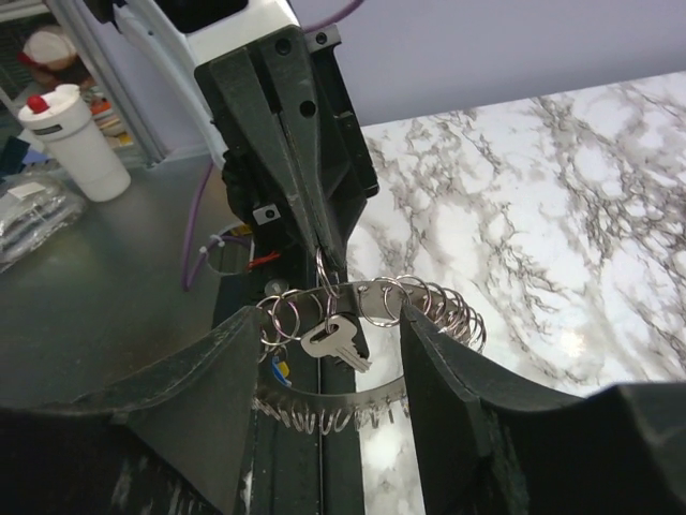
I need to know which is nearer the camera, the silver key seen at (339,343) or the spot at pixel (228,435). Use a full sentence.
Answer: Of the silver key seen at (339,343) and the spot at pixel (228,435), the shallower in depth is the spot at pixel (228,435).
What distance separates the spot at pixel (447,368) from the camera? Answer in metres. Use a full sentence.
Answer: The depth of the spot at pixel (447,368) is 0.09 meters.
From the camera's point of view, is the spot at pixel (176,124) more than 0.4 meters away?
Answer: yes
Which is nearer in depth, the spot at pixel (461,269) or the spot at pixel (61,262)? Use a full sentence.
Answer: Of the spot at pixel (461,269) and the spot at pixel (61,262), the one in front from the camera's view is the spot at pixel (461,269).
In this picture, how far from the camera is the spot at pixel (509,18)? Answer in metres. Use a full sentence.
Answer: The spot at pixel (509,18) has a depth from the camera of 0.65 meters.
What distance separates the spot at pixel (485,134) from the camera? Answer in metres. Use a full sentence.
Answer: The depth of the spot at pixel (485,134) is 0.66 meters.
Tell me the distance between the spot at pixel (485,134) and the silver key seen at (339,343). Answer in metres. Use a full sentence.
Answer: Measured point to point, the spot at pixel (485,134) and the silver key seen at (339,343) are 0.58 meters apart.
